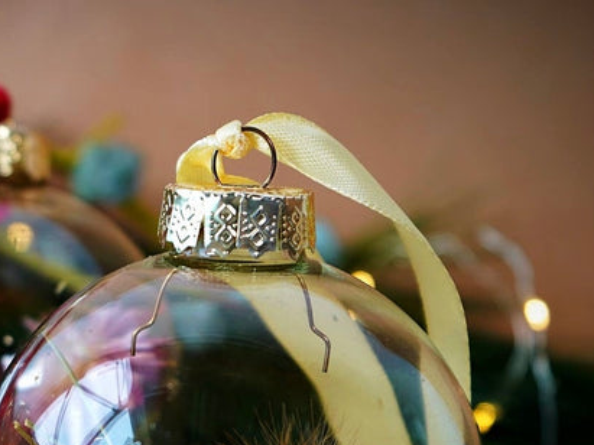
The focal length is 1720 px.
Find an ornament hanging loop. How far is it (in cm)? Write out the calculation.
Location: (270, 156)
Endpoints: (211, 169), (273, 149)
Apparent span = √((273 - 211)² + (169 - 149)²) = 65 px
Actual span ≈ 1.0 cm
Depth = focal length · actual span / apparent span = 1720 · 1.0 / 65 = 26.5 cm
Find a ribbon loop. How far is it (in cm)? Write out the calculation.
Location: (362, 191)
Endpoints: (231, 122), (468, 350)
Apparent span = √((468 - 231)² + (350 - 122)²) = 329 px
Actual span ≈ 5.4 cm
Depth = focal length · actual span / apparent span = 1720 · 5.4 / 329 = 28.2 cm
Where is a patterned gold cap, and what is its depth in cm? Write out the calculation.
Location: (237, 223)
Endpoints: (159, 220), (314, 226)
Apparent span = √((314 - 159)² + (226 - 220)²) = 155 px
Actual span ≈ 2.4 cm
Depth = focal length · actual span / apparent span = 1720 · 2.4 / 155 = 26.6 cm
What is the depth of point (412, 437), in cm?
26.5
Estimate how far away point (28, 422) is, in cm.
27.1
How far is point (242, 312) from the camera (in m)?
0.26
